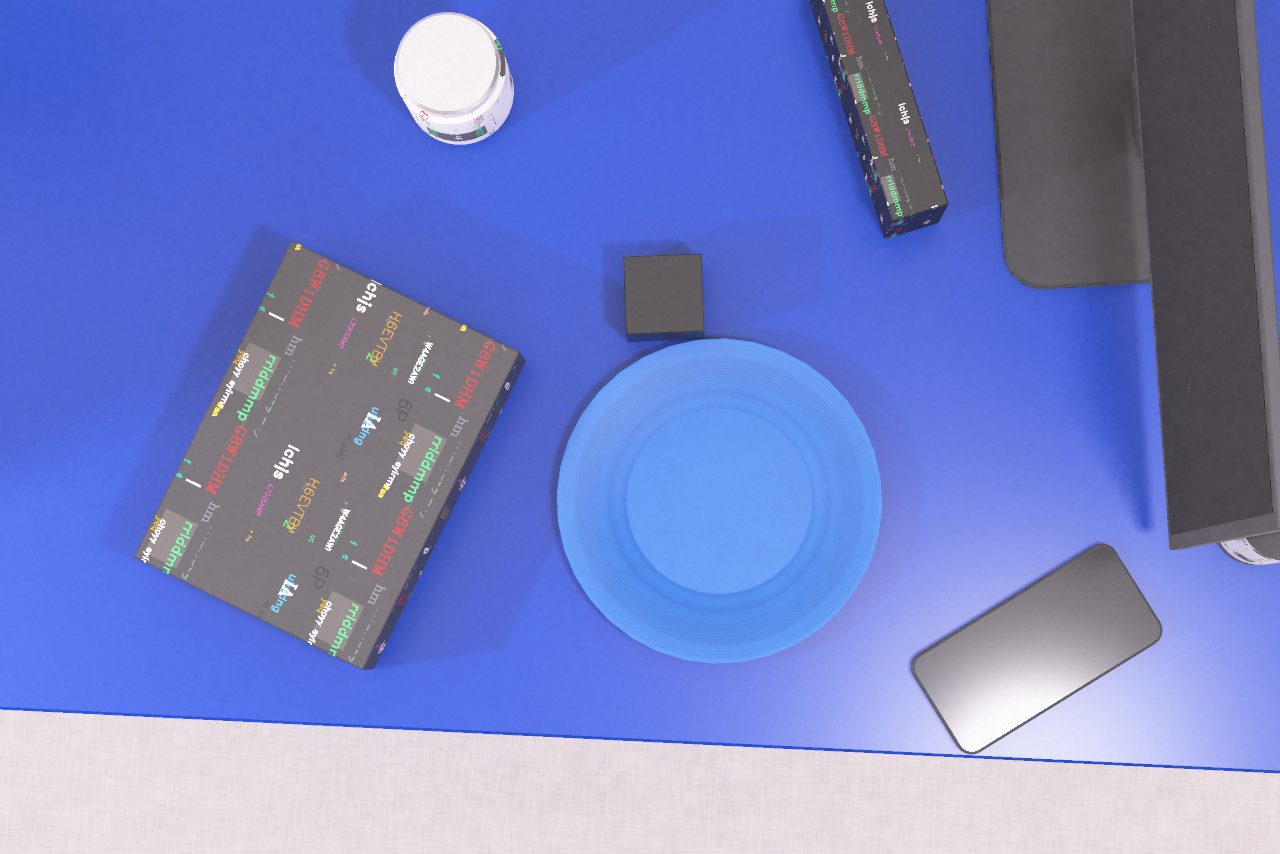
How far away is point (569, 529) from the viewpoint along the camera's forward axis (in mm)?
1938

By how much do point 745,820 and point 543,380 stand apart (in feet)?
3.316

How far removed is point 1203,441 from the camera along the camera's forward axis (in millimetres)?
1702

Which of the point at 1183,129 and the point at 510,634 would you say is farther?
the point at 510,634

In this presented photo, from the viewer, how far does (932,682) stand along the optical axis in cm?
193.3

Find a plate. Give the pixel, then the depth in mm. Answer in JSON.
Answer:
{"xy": [719, 501], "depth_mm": 1949}

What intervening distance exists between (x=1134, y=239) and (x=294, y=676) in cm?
61.8

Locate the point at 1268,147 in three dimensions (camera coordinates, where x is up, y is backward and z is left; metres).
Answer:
(0.184, -1.961, -0.413)

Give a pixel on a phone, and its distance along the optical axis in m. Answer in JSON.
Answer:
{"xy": [1036, 649], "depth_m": 1.933}

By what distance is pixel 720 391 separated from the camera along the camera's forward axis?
6.396 feet

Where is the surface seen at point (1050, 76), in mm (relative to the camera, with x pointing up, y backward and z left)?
(230, -1957, -269)

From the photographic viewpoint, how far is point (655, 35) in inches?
77.77

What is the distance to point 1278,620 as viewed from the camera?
6.361 feet

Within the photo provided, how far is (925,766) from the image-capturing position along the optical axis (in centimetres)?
287.0

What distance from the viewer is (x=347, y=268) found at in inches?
74.86

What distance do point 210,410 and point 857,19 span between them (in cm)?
47.9

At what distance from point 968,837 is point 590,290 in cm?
107.9

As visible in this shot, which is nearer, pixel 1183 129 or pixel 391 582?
pixel 1183 129
